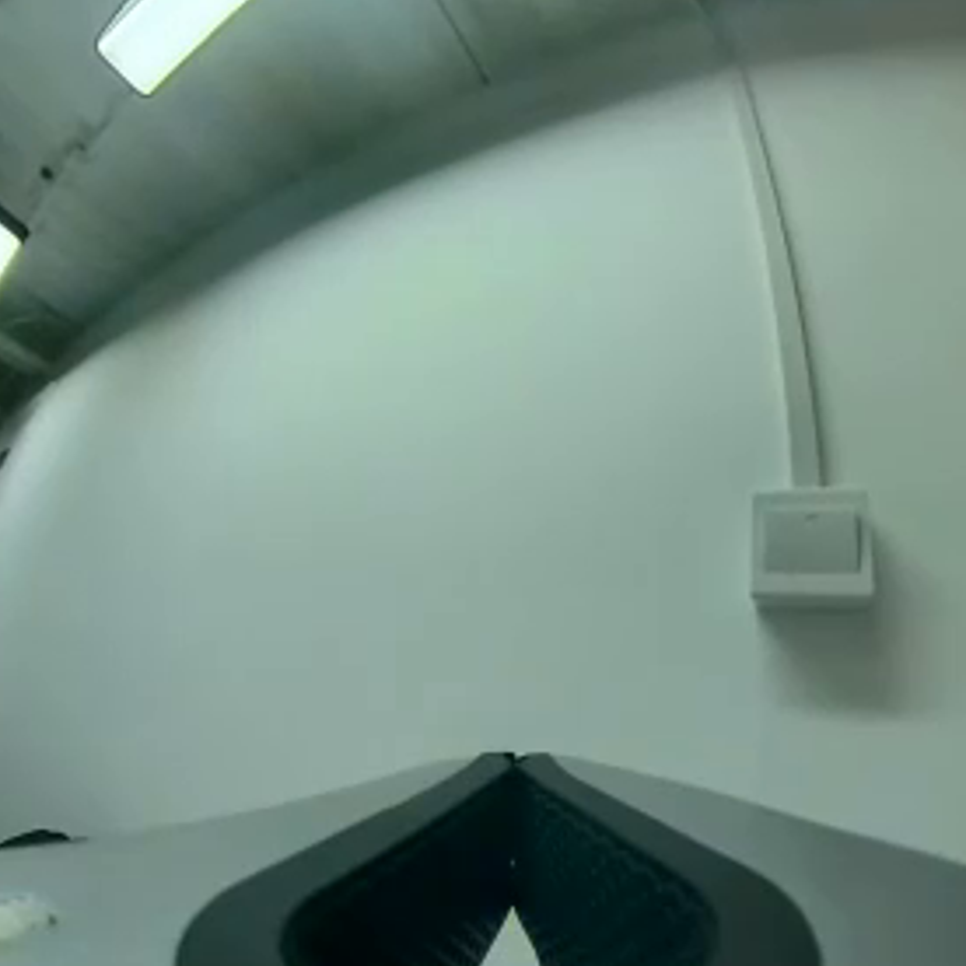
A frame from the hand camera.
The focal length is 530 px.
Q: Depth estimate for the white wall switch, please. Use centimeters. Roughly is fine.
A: 35cm.
